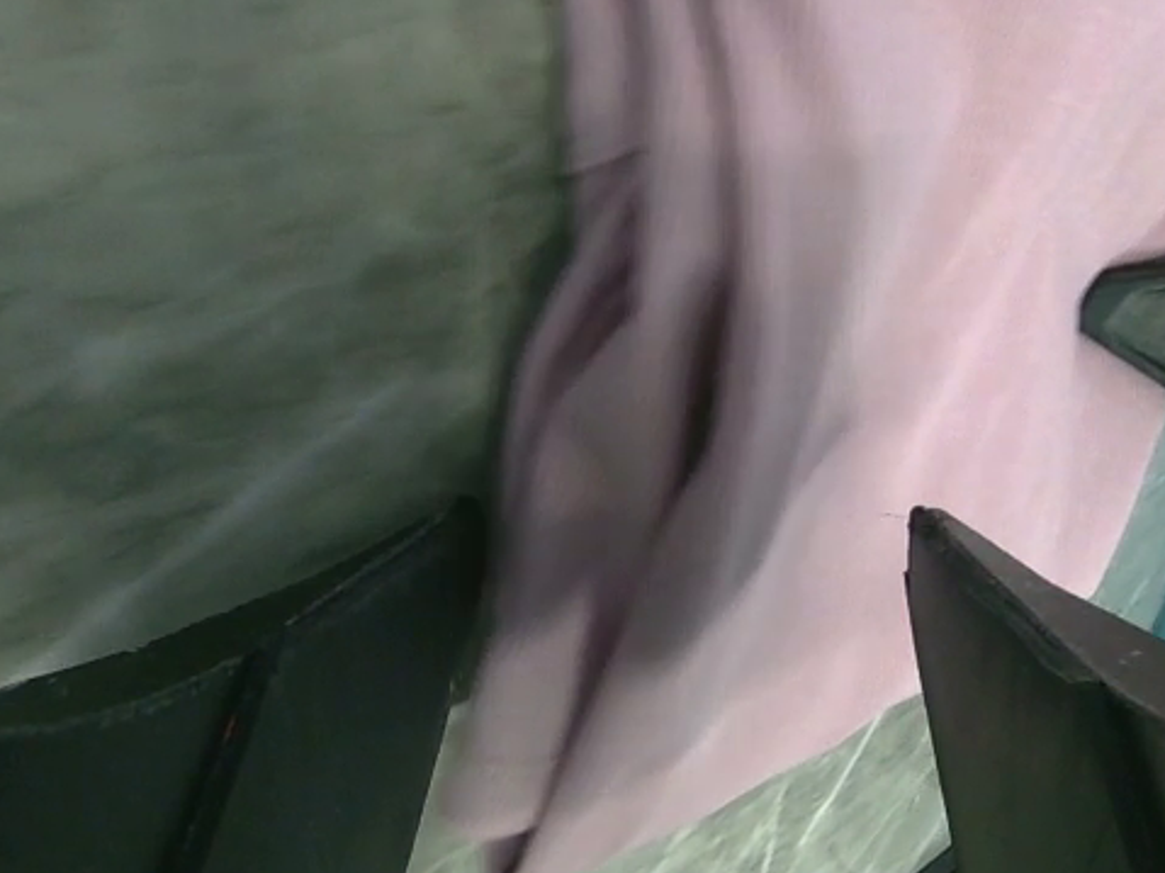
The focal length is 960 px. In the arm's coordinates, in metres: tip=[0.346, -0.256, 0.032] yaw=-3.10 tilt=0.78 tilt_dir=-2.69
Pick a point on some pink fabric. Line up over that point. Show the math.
Pink fabric: pixel (905, 74)
Spot straight below the gripper: (683, 522)
Gap right in the picture: about 0.041 m
Gap up in the picture: about 0.062 m
Picture right, in the arm's axes = (cos(yaw), sin(yaw)) = (cos(-3.10), sin(-3.10)) = (-0.999, -0.042)
Picture up, in the arm's axes = (-sin(yaw), cos(yaw)) = (0.042, -0.999)
Move = gap right * picture right + gap up * picture up = 0.041 * (-0.999, -0.042) + 0.062 * (0.042, -0.999) = (-0.038, -0.064) m
Target = tip + move = (0.346, -0.256) + (-0.038, -0.064) = (0.308, -0.320) m
Length of the move = sqrt((-0.038)^2 + (-0.064)^2) = 0.074 m
Lined up before the move (within 0.02 m)? 0.074 >= 0.02, so no
